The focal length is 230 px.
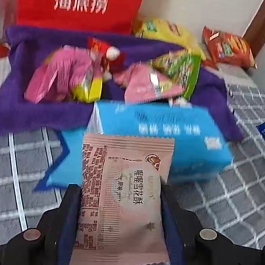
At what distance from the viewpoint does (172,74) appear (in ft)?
1.058

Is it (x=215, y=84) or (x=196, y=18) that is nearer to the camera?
(x=215, y=84)

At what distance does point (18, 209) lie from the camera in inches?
7.75

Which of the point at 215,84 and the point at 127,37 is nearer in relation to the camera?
the point at 215,84

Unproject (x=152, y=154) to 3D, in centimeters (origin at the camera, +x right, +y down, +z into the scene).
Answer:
(1.1, 1.2, 12.6)

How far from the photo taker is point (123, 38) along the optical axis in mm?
425

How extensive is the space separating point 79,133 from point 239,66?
56.4 centimetres

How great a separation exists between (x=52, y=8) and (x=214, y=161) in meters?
0.356

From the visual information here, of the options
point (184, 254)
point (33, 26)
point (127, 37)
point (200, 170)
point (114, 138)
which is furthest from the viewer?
point (127, 37)

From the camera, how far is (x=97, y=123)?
0.775 feet

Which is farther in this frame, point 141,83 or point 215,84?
point 215,84

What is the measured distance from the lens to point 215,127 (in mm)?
281

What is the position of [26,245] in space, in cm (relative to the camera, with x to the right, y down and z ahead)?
(-3.6, 3.9, 6.7)

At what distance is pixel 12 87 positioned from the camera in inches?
9.81

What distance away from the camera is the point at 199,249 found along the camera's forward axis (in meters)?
0.074

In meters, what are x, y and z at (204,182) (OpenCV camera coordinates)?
(0.096, 0.067, 0.292)

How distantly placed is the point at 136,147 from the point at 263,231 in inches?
10.06

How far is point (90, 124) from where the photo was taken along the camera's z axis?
0.866 ft

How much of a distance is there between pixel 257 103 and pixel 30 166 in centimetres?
49.7

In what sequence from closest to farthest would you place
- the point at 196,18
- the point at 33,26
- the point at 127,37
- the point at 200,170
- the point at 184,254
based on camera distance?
the point at 184,254, the point at 200,170, the point at 33,26, the point at 127,37, the point at 196,18

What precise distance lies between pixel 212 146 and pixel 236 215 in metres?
0.107

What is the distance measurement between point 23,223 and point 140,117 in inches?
6.32

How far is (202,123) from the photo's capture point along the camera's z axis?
0.273 meters
